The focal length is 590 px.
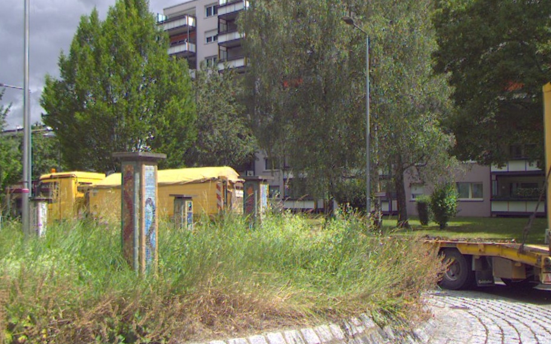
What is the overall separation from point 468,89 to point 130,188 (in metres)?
19.7

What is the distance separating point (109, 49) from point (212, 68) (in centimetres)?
4095

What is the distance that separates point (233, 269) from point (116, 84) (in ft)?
62.9

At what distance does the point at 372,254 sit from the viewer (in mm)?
6699

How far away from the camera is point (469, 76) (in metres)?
20.3

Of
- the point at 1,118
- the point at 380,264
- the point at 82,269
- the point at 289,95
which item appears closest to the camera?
the point at 82,269

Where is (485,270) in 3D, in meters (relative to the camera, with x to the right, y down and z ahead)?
(3.77, 1.70, 10.73)

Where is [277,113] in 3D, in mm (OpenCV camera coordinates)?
(73, -2597, 27520)

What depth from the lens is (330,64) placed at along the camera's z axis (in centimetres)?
2780

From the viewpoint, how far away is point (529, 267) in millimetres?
10207

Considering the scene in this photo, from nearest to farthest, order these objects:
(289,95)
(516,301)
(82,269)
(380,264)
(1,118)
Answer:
(82,269) < (380,264) < (516,301) < (289,95) < (1,118)

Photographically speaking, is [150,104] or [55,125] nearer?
[55,125]

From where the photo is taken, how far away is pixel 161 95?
26.1 metres

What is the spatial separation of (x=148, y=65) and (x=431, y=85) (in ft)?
47.5

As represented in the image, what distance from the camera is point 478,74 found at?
66.3 feet

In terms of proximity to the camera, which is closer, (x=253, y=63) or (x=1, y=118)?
(x=253, y=63)

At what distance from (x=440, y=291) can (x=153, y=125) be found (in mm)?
16036

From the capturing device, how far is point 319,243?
6930 millimetres

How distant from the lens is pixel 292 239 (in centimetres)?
686

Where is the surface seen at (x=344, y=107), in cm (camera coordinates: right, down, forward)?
(289, -264, 2524)

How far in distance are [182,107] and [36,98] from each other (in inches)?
230

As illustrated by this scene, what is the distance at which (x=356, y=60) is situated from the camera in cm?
2494
